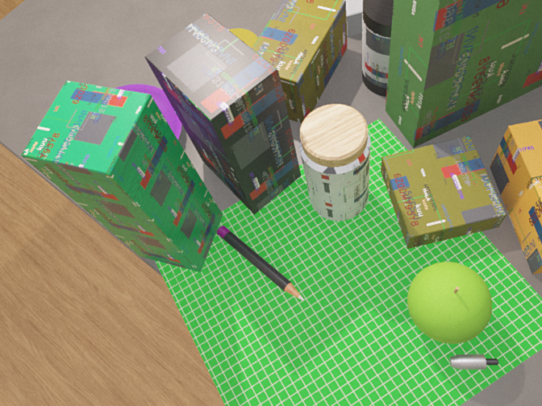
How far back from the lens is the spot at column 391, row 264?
0.452 m
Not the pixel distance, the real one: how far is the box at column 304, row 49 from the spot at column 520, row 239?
0.282 m
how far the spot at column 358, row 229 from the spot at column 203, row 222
0.153 m
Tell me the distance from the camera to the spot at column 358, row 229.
0.474 m
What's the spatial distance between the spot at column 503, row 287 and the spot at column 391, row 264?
0.100 m
